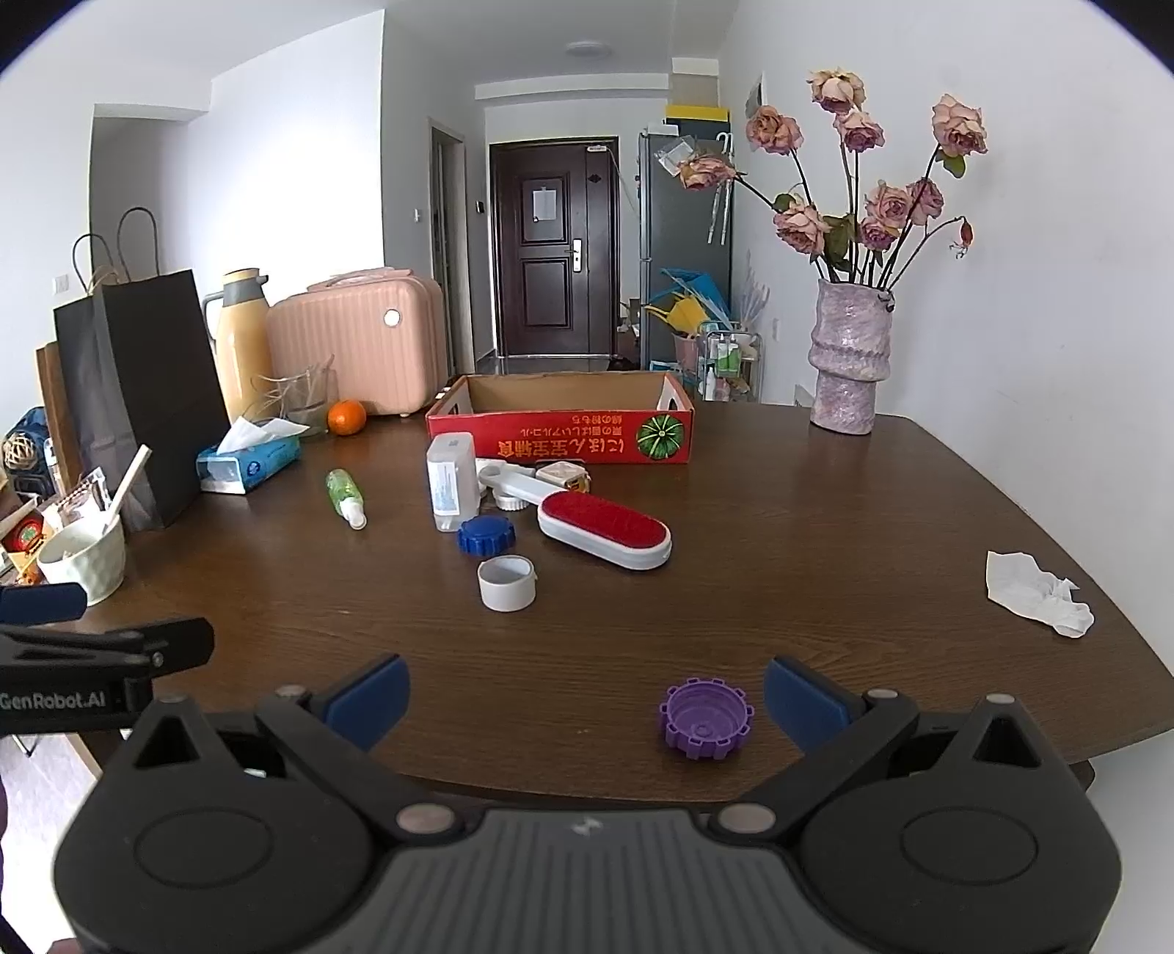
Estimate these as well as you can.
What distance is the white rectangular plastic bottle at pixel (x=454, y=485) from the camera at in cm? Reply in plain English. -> Around 51.4 cm.
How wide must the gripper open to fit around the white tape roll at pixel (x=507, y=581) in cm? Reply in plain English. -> About 4.5 cm, judging by the image.
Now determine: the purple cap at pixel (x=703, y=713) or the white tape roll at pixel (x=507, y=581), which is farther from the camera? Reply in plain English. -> The white tape roll is the farther one.
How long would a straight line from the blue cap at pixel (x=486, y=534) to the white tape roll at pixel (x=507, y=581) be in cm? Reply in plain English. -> That's roughly 7.0 cm.
